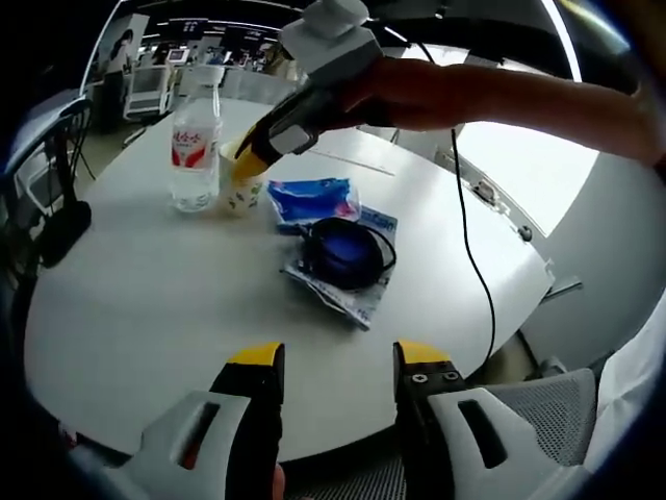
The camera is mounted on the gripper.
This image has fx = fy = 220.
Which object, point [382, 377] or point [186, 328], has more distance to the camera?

point [382, 377]

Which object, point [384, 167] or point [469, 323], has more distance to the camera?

point [384, 167]

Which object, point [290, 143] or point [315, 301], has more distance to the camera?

point [315, 301]

